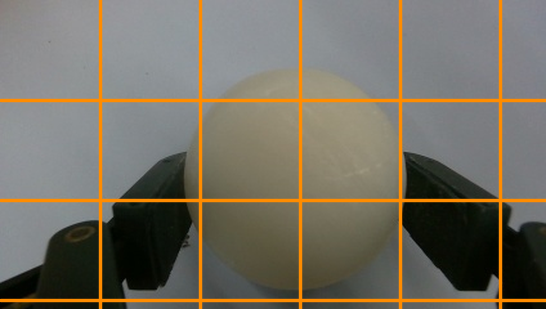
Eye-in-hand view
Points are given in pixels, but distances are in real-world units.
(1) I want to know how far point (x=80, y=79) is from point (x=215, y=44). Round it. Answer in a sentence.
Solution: The actual distance between point (x=80, y=79) and point (x=215, y=44) is close to 0.06 metres.
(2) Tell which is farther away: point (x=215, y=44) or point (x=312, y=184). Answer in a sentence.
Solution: Of point (x=215, y=44) and point (x=312, y=184), the more distant from the viewpoint is point (x=215, y=44).
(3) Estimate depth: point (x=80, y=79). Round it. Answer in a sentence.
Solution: The camera sees point (x=80, y=79) at a depth of 0.11 metres.
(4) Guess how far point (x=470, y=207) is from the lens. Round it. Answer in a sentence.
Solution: From where the picture was taken, point (x=470, y=207) is about 0.06 metres away.
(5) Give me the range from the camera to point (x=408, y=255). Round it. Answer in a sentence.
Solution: Point (x=408, y=255) is at a depth of 0.11 metres.
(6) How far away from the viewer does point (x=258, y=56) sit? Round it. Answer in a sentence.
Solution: Measured from the camera, point (x=258, y=56) is 0.11 metres away.
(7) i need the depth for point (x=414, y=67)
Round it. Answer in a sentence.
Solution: Point (x=414, y=67) has a depth from the camera of 0.11 metres.
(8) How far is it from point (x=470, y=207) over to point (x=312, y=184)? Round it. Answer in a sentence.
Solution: distance from point (x=470, y=207) to point (x=312, y=184) is roughly 0.04 metres
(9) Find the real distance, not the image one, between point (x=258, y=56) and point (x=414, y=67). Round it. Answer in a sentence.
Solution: The real-world distance between point (x=258, y=56) and point (x=414, y=67) is approximately 0.06 metres.
